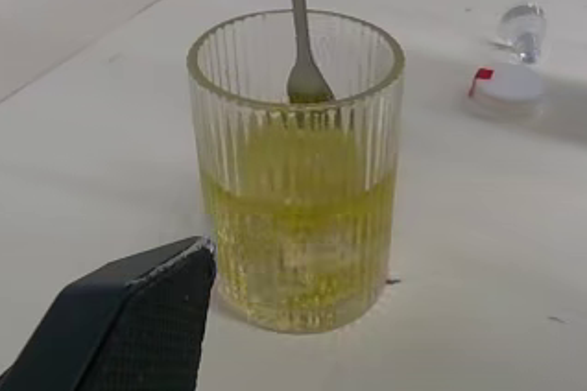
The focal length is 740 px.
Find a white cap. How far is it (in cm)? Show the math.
Position in the image: (508, 91)
Opposite edges: (472, 86), (543, 93)
Span in the image = sqrt((543 - 472)^2 + (93 - 86)^2) = 71 px
Real span ≈ 3.9 cm
Depth = focal length * real span / span in the image = 740 * 3.9 / 71 = 40.6 cm
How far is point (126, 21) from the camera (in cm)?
45.0
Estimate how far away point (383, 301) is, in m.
0.277
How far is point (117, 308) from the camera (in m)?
0.071
